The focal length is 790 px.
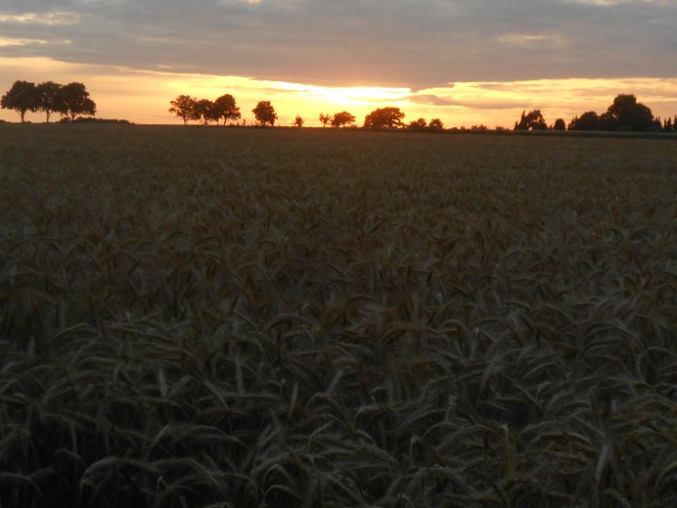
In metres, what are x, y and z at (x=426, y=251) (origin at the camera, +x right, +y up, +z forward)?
(0.62, 0.02, 5.58)

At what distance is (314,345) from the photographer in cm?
335

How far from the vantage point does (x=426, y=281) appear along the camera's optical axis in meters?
4.50

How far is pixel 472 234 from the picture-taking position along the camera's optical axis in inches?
245

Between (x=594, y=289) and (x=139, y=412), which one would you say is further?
(x=594, y=289)

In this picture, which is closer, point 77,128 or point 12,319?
point 12,319

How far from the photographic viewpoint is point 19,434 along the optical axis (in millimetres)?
2441

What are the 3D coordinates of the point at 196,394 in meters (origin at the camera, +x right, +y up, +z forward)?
(-0.50, -0.50, 2.85)

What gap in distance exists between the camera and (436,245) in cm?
580

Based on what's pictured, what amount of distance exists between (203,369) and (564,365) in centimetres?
144

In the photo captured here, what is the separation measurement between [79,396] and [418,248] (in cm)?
342

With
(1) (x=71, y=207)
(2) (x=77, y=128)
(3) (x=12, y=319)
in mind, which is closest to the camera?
(3) (x=12, y=319)

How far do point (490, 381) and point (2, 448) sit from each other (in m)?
1.65

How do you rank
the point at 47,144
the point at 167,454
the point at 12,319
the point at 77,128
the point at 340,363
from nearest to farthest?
the point at 167,454
the point at 340,363
the point at 12,319
the point at 47,144
the point at 77,128

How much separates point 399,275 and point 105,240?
1.98 meters

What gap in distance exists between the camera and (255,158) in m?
19.0

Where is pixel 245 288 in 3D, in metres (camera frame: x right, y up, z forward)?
(-0.49, -0.18, 4.17)

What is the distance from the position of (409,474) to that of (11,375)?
1.48 m

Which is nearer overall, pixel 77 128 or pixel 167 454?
pixel 167 454

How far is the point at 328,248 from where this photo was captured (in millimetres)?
5392

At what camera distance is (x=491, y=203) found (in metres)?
8.97

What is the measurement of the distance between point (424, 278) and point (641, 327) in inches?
52.1

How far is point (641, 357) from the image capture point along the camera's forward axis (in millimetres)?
3292
